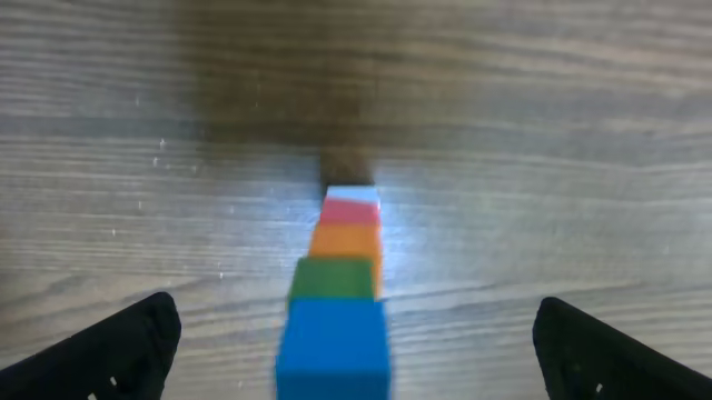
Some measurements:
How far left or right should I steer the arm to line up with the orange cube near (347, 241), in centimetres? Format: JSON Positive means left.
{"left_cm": 0.3}
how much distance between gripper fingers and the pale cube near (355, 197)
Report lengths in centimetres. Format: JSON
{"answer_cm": 8.8}
